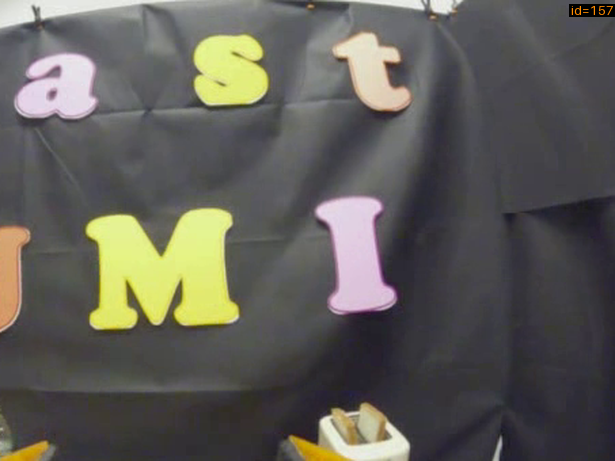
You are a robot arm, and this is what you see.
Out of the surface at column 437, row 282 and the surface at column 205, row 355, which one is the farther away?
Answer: surface at column 437, row 282
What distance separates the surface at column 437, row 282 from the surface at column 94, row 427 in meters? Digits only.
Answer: 0.95
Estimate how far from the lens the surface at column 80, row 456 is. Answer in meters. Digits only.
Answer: 0.81
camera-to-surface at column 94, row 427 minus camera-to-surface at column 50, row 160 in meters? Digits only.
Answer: -0.15
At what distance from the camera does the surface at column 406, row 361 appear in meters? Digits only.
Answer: 1.04
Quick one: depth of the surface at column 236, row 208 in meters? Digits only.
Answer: 1.07
